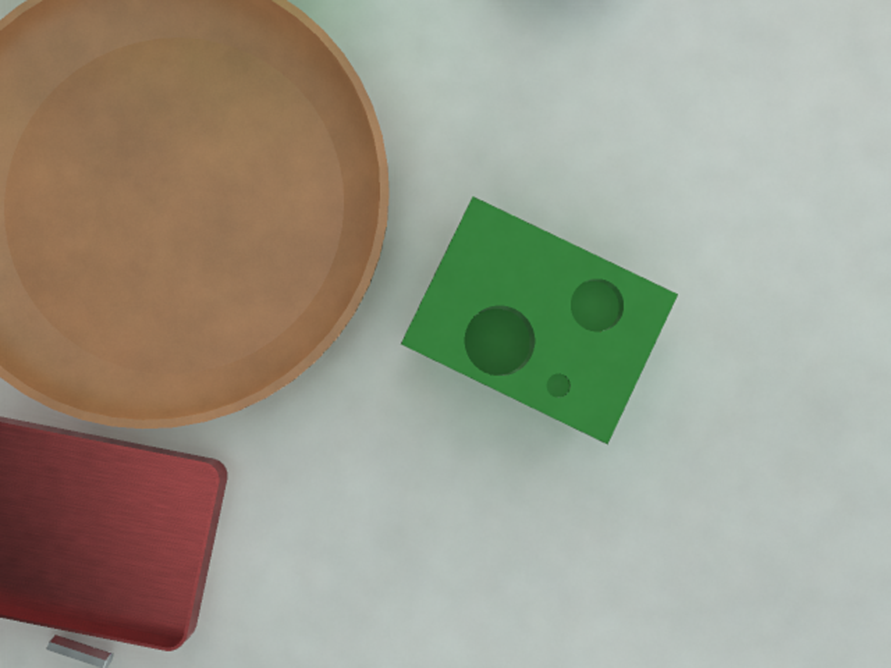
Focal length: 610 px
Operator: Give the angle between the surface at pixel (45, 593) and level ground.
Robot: 0 degrees.
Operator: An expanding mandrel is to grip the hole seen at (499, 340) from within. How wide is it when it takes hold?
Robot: 3.4 centimeters.
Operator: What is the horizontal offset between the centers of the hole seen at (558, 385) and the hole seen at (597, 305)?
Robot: 4.3 centimeters.
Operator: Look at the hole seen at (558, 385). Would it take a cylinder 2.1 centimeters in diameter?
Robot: Nope.
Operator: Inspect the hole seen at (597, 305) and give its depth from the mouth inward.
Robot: 0.9 centimeters.
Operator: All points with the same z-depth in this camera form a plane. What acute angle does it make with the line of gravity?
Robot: 87 degrees.
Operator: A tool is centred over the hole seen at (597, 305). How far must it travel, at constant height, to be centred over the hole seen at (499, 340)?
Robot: 5.0 centimeters.
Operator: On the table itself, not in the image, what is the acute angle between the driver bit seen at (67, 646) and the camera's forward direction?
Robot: 70 degrees.
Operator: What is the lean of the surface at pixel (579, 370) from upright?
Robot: 90 degrees.
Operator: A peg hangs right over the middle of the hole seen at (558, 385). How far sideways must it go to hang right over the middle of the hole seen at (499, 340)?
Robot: 3.5 centimeters.
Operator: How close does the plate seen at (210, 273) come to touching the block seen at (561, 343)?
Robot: 3.1 centimeters.
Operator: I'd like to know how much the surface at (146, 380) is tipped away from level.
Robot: 25 degrees.
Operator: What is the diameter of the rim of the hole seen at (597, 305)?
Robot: 2.6 centimeters.
